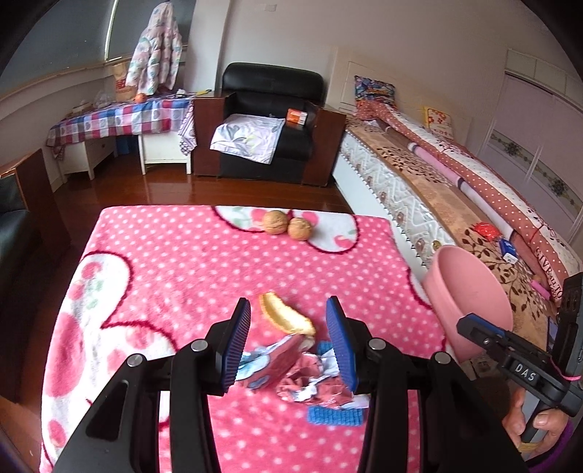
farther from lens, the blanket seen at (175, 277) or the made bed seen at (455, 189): made bed
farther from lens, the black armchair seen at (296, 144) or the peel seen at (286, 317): black armchair
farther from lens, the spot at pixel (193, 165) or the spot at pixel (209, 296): spot at pixel (193, 165)
